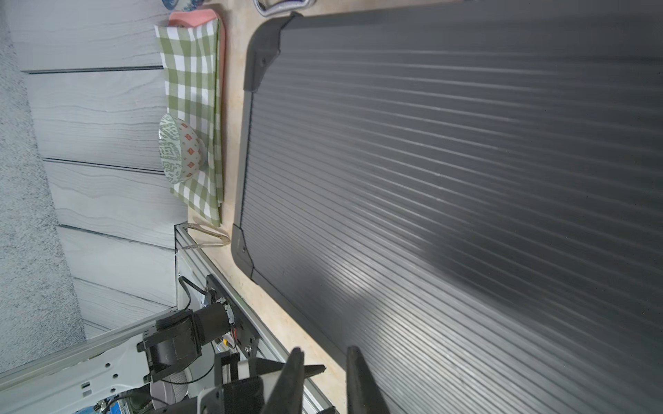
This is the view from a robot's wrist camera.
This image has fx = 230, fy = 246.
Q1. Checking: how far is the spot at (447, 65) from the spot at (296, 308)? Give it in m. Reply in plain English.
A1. It comes to 0.177 meters.

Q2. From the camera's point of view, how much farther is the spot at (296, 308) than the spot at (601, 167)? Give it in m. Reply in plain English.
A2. The spot at (296, 308) is farther by 0.113 meters.

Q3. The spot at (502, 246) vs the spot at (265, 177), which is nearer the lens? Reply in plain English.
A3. The spot at (502, 246) is closest.

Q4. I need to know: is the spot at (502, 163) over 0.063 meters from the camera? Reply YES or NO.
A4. YES

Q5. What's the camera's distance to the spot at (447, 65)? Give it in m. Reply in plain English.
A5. Looks like 0.100 meters.

